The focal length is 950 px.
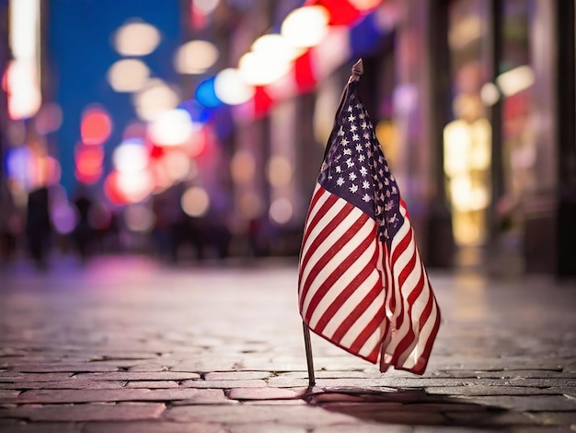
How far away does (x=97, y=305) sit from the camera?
382 inches

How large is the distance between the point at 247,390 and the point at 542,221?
9.31 meters

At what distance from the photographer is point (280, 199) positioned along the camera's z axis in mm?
27688

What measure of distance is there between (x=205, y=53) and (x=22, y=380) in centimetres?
4136

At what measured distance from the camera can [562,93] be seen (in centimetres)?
1242

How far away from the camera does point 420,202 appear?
54.3 feet

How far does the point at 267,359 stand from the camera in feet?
17.2

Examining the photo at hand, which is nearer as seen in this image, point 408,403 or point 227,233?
point 408,403

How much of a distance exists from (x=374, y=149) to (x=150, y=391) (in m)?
1.44

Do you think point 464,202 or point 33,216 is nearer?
point 464,202

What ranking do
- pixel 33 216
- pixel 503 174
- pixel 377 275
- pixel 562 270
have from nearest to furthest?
pixel 377 275 < pixel 562 270 < pixel 503 174 < pixel 33 216

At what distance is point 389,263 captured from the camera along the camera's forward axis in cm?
411

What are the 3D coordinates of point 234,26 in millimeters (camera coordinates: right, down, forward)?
(-2152, -7595, 38094)

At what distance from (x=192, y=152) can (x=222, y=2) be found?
7066mm

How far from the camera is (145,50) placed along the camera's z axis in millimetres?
66188

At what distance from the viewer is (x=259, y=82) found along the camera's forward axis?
26.2m

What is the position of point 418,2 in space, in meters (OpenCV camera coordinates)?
(2.29, -3.76, 16.75)

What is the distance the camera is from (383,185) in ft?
13.9

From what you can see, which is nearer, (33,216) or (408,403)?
(408,403)

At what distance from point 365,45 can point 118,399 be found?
55.2 feet

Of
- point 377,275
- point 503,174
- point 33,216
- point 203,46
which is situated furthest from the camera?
point 203,46

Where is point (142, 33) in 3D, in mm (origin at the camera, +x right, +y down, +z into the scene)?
(-10014, -12541, 65438)

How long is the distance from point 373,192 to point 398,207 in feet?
0.48
